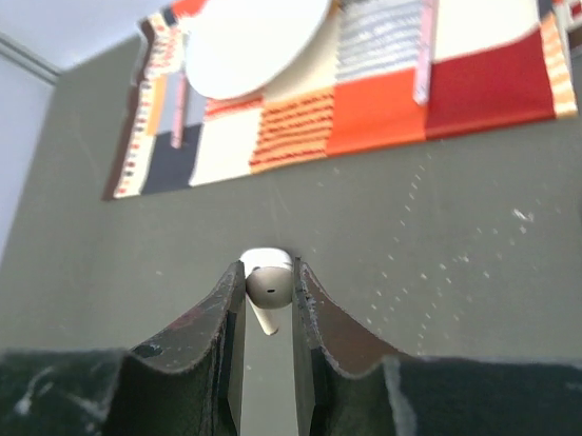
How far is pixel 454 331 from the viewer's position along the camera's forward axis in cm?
29.6

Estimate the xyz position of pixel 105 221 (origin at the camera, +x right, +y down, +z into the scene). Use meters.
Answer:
(-0.256, 0.005, 0.564)

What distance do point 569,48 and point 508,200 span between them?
12.5 cm

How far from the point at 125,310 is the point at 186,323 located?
1.439 ft

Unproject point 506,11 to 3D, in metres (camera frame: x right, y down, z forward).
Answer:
(0.182, -0.175, 0.348)

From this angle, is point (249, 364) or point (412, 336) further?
point (249, 364)

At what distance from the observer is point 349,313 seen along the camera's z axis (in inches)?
13.42

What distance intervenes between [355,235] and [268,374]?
143 millimetres

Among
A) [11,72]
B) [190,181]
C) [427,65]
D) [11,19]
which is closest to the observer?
[427,65]

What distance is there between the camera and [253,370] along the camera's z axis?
369mm

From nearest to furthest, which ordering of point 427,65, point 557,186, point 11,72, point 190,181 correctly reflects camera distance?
point 557,186 → point 427,65 → point 190,181 → point 11,72

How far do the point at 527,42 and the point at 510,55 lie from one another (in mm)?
14

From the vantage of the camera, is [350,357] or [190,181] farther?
[190,181]

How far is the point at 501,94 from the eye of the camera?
323mm

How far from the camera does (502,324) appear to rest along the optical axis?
282 mm

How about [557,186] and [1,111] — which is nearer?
[557,186]

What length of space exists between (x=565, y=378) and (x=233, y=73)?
19.50 inches

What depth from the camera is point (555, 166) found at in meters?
0.296

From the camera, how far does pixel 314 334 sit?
0.085 meters

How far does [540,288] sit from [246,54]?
39.3 cm

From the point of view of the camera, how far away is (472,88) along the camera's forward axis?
33.9 centimetres

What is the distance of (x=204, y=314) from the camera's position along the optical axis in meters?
0.095

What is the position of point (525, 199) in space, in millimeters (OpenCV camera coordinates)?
(169, -13, 299)
